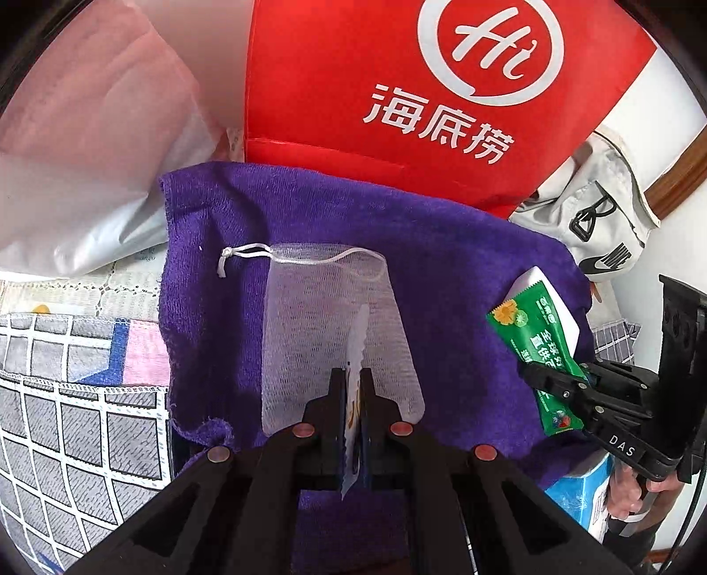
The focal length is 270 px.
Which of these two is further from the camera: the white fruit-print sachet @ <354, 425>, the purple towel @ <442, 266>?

the purple towel

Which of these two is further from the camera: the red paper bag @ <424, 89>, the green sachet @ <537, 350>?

the green sachet

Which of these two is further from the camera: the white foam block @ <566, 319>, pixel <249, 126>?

the white foam block @ <566, 319>

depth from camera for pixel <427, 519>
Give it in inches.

roughly 1.7 inches

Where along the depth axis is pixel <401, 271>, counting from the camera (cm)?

roughly 17.8 centimeters

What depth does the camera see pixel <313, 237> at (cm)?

roughly 16.5 centimeters

